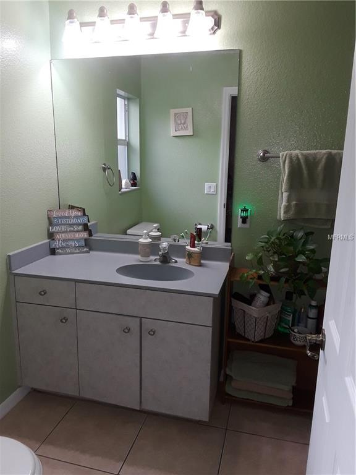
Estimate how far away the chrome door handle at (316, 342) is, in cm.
114.0
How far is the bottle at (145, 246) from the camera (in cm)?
241.6
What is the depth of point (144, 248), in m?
2.376
